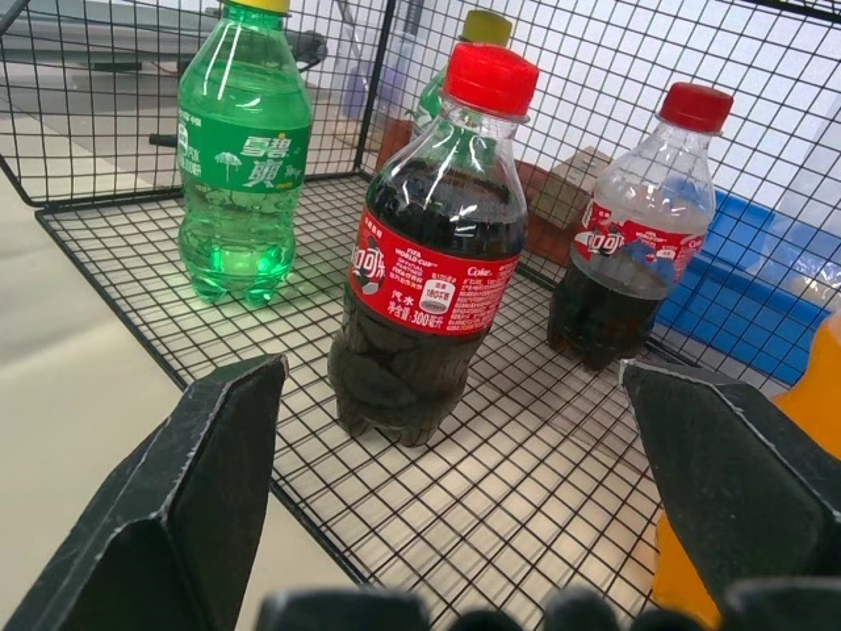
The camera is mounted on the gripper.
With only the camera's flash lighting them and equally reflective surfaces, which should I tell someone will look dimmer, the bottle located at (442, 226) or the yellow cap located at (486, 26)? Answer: the yellow cap
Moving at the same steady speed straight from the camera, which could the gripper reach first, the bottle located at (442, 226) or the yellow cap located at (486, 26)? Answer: the bottle
